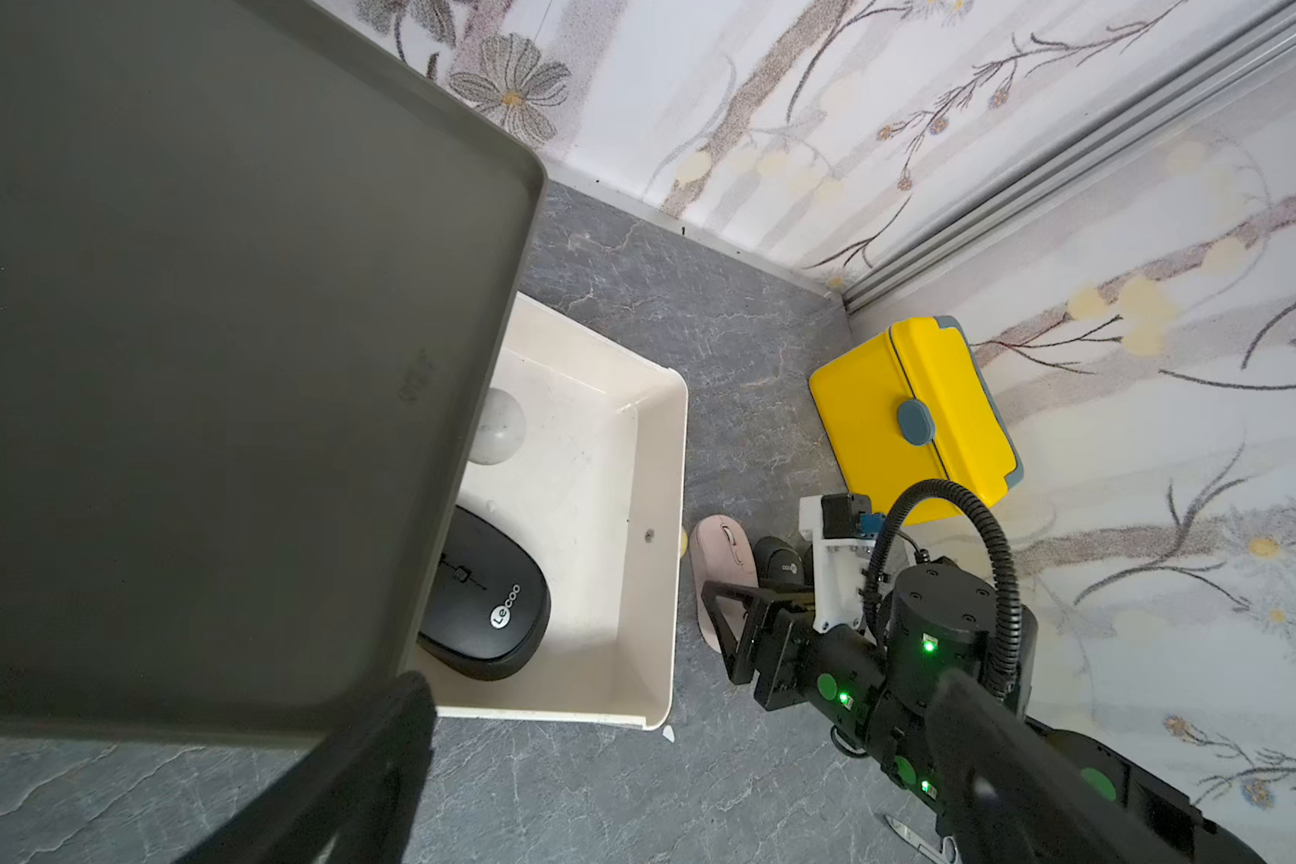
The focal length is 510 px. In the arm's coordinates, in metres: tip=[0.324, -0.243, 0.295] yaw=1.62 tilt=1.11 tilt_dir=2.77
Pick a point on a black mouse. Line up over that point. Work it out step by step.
Black mouse: at (489, 607)
Going straight down, the gripper lands at: (518, 699)
Error right in the picture ≈ 0.024 m (measured in the arm's xy plane; from this camera angle, the point appears left of the landing spot)
Error up in the picture ≈ 0.036 m
Picture right, in the arm's axes = (cos(yaw), sin(yaw)) = (cos(1.62), sin(1.62)) = (-0.049, 0.999)
Picture up, in the arm's axes = (-sin(yaw), cos(yaw)) = (-0.999, -0.049)
Move = error right × picture right + error up × picture up = 0.024 × (-0.049, 0.999) + 0.036 × (-0.999, -0.049) = (-0.037, 0.022) m
Target = tip + move = (0.324, -0.243) + (-0.037, 0.022) = (0.287, -0.221) m
Length of the move = √((-0.037)² + 0.022²) = 0.043 m
Lined up before moving (within 0.02 m)? 0.043 ≥ 0.02, so no
